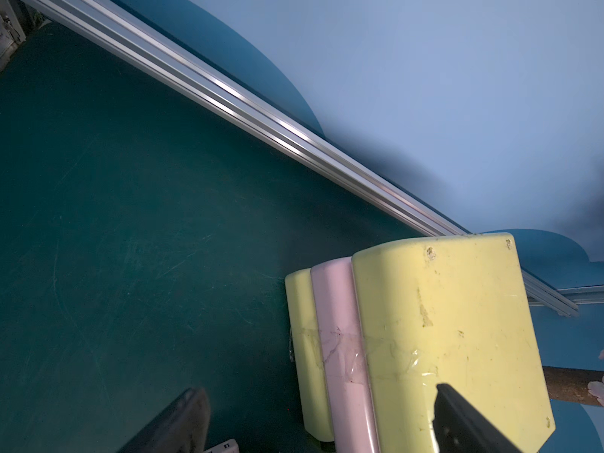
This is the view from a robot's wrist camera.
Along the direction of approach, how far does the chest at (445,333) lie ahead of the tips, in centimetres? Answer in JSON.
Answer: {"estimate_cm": 7.9}
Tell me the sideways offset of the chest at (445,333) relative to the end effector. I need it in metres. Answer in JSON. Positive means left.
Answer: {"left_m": -0.094}
